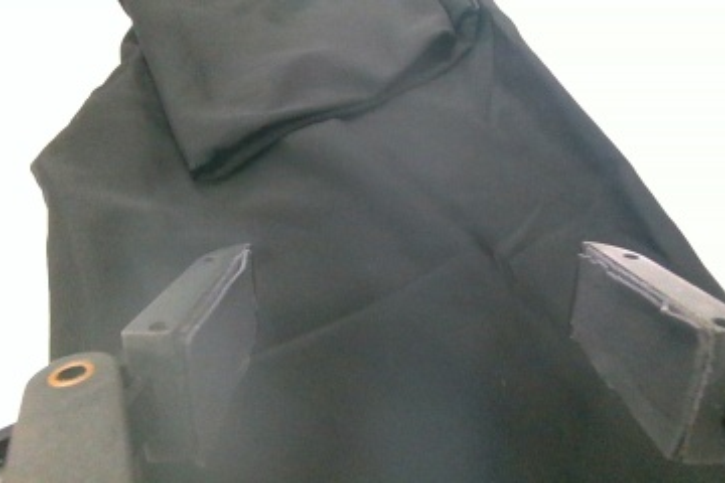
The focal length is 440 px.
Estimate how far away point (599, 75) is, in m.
0.186
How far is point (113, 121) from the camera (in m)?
0.194
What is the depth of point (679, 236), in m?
0.136
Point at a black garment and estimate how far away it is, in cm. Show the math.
Location: (351, 202)
Endpoints: (49, 241), (685, 241)
Size in pixels = 685 - 49 = 636 px
Physical size ≈ 22.0 cm
Distance = focal length × physical size / size in pixels = 440 × 22.0 / 636 = 15.2 cm
